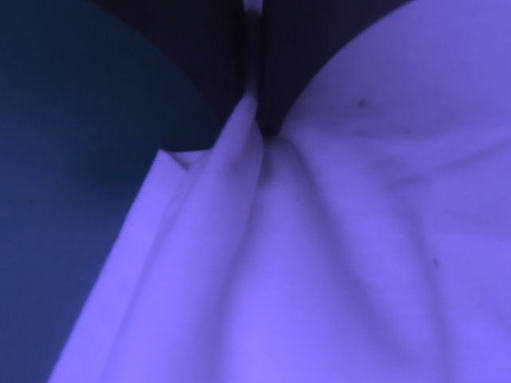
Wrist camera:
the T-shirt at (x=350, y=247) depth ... 11.3cm
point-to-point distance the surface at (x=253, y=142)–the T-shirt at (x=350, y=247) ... 4.1cm
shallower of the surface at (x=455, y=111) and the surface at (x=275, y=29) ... the surface at (x=275, y=29)
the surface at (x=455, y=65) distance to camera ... 12.8cm
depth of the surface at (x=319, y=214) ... 11.6cm
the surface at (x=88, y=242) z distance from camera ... 11.3cm
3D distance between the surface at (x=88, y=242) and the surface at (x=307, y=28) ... 8.3cm
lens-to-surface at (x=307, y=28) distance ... 6.7cm
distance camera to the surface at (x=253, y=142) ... 11.3cm
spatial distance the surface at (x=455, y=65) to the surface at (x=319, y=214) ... 6.7cm
